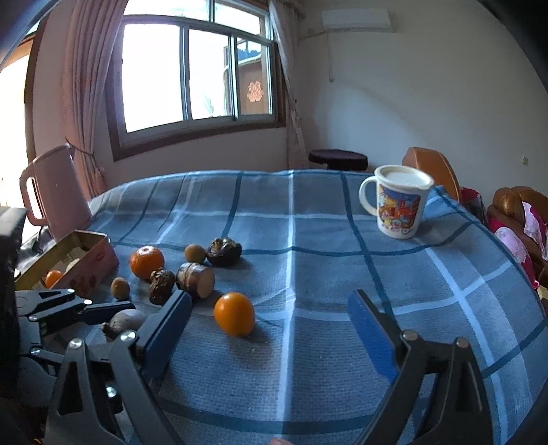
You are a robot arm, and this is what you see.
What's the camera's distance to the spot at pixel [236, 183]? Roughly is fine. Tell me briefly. Estimated at 41 cm.
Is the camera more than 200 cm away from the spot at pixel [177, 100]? Nope
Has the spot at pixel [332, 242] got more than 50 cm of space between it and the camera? Nope
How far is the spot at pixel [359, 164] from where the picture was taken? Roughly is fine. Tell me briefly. Roughly 180 cm.
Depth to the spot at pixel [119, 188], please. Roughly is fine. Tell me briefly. I'd say 45 cm.
